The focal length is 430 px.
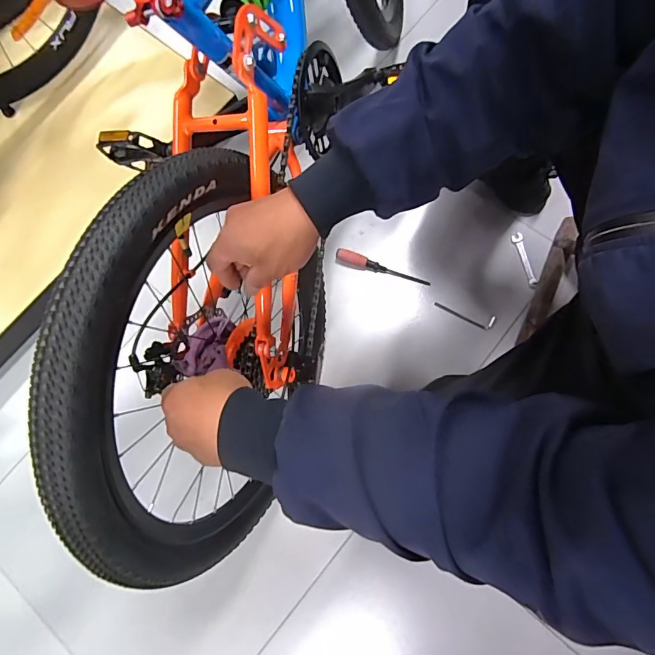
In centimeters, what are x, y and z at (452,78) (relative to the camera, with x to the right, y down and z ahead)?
(10.1, -20.0, 34.7)

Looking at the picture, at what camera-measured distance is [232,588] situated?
0.778 m

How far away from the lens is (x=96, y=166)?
36.88 inches

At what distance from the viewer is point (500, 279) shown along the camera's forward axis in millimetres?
874

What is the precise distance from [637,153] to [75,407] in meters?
0.437

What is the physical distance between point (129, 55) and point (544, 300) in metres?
1.004

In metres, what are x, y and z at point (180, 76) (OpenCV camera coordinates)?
(-0.327, -0.558, 0.955)

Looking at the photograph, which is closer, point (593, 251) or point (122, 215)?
point (593, 251)

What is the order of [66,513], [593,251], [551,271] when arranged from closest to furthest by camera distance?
[593,251] → [66,513] → [551,271]

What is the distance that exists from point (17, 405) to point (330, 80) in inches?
35.61

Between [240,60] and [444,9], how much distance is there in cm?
82.0

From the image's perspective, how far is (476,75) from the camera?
0.341 m

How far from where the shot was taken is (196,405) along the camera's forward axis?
37.0 centimetres

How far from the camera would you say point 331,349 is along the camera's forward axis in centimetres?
85.6

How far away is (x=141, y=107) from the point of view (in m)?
0.958

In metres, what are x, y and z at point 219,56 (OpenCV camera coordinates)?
(-0.126, -0.316, 0.500)

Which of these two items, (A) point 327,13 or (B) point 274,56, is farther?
(A) point 327,13

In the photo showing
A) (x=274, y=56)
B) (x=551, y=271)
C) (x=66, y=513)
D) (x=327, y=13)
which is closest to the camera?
(x=66, y=513)

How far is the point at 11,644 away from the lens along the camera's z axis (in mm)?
790

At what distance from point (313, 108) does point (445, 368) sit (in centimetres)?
51.6

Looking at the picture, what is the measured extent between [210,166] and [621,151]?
1.257 ft

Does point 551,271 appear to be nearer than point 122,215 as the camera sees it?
No

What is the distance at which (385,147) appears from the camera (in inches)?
14.29
